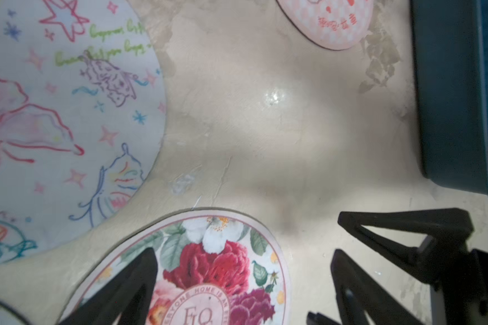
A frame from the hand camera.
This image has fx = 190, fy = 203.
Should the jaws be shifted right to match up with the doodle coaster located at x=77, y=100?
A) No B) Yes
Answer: A)
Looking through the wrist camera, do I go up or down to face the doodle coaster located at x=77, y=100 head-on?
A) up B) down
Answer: A)
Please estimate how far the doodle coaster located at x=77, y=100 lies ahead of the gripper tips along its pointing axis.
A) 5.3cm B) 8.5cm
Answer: A)
